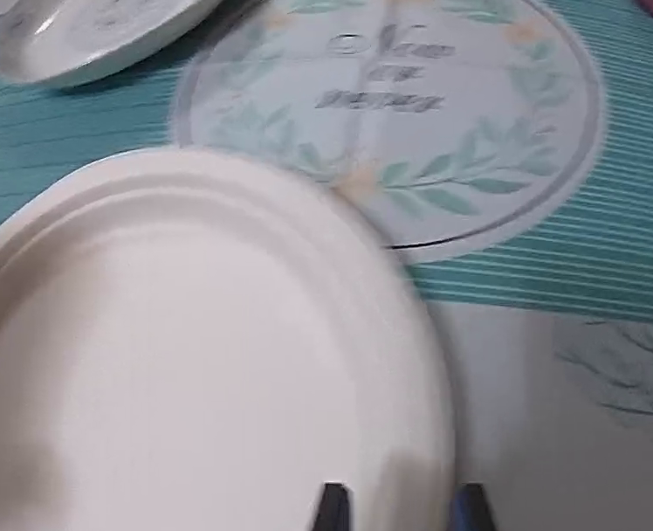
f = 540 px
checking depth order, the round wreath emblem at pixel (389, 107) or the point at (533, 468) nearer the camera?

The closer one is the point at (533, 468).

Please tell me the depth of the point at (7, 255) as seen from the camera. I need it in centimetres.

It's about 20.2 cm away.

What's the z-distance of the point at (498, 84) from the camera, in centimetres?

22.4 cm.

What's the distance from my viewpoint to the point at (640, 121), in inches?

Depth: 8.2 in.

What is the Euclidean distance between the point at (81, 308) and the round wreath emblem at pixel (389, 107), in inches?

That's roughly 6.0 in.

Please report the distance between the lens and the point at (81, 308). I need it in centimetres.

About 19.9 cm.

